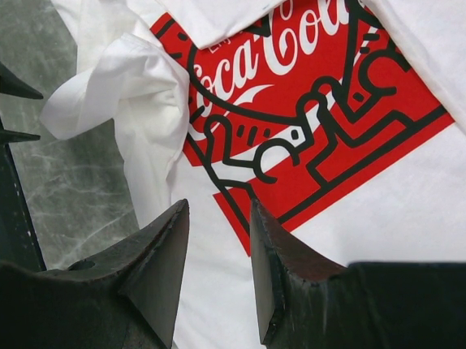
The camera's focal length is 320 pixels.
Is the white fabric at (x=429, y=14) closer to the image's left edge than to its right edge? -> No.
Moving the white cloth at (x=416, y=210) which way, left or right, would make it less off-centre in the picture? -> Left.
